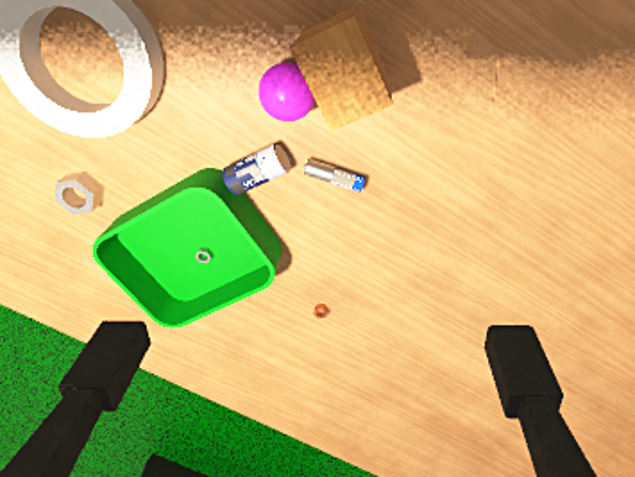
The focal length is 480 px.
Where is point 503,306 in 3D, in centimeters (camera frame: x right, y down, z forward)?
(18.2, 6.6, 46.2)

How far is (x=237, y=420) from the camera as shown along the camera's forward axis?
5.475 ft

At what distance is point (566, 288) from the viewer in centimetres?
44.4

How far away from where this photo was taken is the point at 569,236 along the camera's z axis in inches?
16.29

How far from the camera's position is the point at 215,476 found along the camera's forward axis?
185.1cm

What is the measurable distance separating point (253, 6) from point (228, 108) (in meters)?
0.081

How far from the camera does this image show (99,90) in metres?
0.388

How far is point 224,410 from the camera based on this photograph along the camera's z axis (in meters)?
1.645

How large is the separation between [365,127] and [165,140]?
0.168 m

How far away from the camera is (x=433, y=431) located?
57.1 cm

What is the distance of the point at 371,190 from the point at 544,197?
148mm

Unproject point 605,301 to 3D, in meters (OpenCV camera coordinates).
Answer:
(0.276, 0.059, 0.447)

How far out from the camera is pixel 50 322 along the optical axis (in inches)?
21.02
